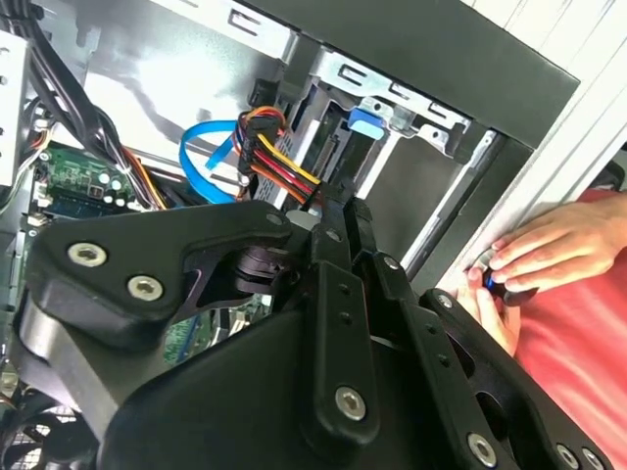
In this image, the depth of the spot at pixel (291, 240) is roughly 12 centimetres.
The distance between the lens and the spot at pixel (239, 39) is 15 centimetres.
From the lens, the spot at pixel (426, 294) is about 12 centimetres away.
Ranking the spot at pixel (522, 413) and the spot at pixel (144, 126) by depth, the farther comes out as the spot at pixel (144, 126).
